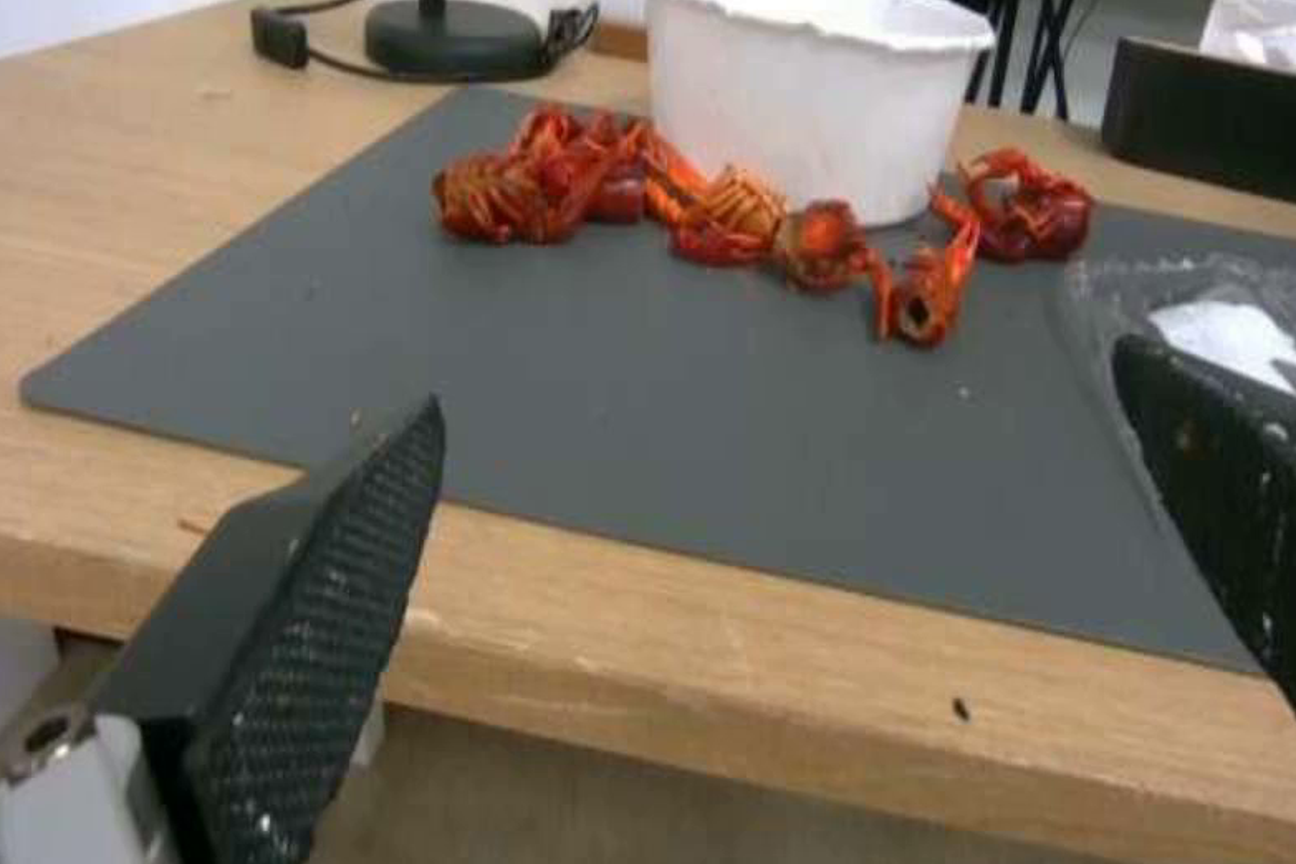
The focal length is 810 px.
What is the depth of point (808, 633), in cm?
23.0
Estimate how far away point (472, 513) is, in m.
0.25
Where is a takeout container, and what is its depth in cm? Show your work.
Pixel: (820, 80)
Opposite edges: (647, 38), (954, 126)
Size in the image = √((954 - 647)² + (126 - 38)²) = 319 px
Actual size ≈ 18.3 cm
Distance = focal length × actual size / size in the image = 810 × 18.3 / 319 = 46.5 cm
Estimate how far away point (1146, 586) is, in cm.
26.2
